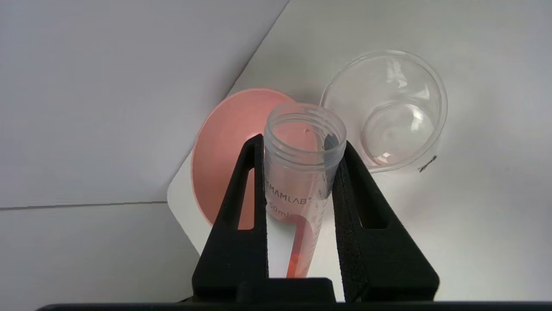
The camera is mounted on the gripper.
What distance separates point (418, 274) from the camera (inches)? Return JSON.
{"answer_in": 2.6}
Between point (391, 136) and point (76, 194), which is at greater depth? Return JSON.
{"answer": "point (76, 194)"}
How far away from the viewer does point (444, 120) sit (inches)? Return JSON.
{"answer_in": 9.8}
